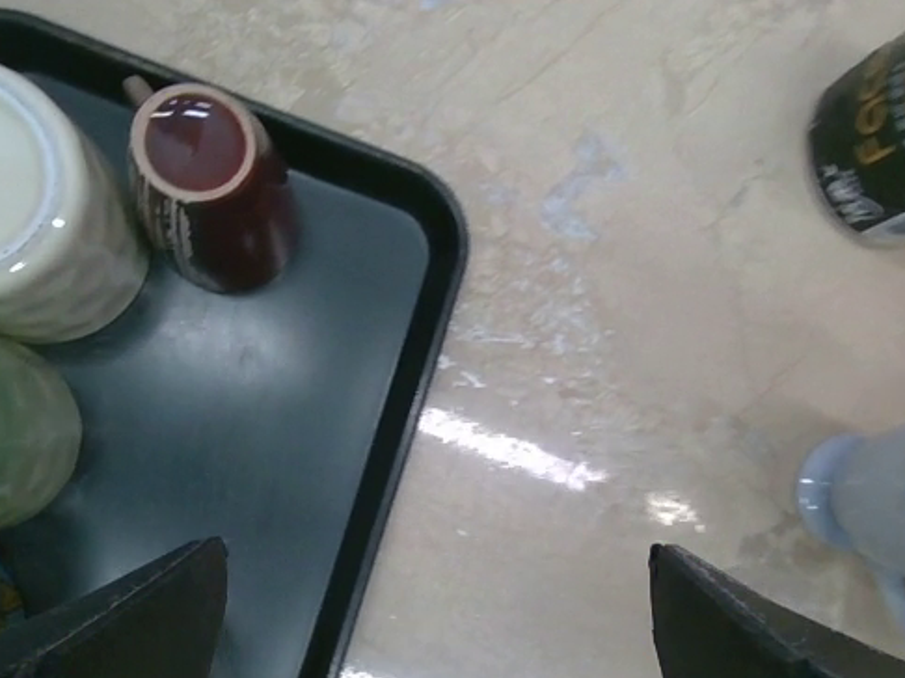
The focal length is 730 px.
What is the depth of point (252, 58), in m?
0.338
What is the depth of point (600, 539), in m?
0.371
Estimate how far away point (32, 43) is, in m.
0.304
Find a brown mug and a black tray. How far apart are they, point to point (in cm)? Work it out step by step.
Brown mug: pixel (213, 176), depth ≈ 25.1 cm
Black tray: pixel (315, 380), depth ≈ 34.2 cm
Offset in the image plane ≈ 6.6 cm
Depth offset = 34.2 − 25.1 = 9.1 cm
Straight-line distance = √(offset in the image plane² + depth offset²) = √(6.6² + 9.1²) = 11.2 cm
